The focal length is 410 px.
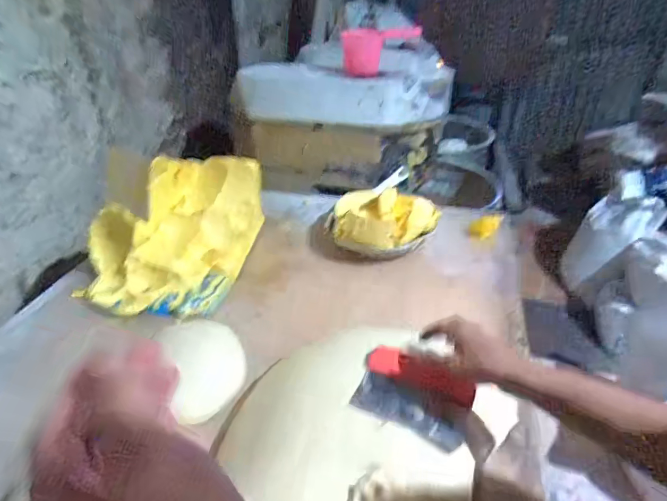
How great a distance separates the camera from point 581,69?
1.753m

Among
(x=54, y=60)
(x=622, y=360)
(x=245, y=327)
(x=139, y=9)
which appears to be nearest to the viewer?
(x=245, y=327)

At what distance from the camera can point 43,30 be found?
3.575ft

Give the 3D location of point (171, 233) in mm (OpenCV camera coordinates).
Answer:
(-343, -35, 871)

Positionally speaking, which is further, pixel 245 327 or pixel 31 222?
pixel 31 222

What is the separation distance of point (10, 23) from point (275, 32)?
106.8 centimetres

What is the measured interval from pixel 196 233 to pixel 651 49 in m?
1.997

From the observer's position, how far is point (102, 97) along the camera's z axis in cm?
124.6

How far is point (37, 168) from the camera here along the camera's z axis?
46.27 inches

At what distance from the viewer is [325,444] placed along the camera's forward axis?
62.0 cm

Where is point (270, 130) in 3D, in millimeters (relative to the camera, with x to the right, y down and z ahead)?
(-195, -372, 1270)

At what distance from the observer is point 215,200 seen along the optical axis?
0.916 meters

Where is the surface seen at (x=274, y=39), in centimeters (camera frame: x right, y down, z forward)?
(-27.6, -98.3, 191.7)

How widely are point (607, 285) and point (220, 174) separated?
66.83 inches

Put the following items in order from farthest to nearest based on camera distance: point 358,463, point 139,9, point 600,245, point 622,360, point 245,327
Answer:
1. point 600,245
2. point 622,360
3. point 139,9
4. point 245,327
5. point 358,463

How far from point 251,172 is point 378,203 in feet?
0.997

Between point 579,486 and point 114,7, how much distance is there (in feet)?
6.650

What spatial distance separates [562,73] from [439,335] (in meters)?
1.729

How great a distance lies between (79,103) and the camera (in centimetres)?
121.2

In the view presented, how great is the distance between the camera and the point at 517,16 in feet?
4.759

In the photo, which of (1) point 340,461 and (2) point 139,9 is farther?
(2) point 139,9

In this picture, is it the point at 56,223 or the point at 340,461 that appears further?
the point at 56,223

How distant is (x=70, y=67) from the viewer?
1.168m
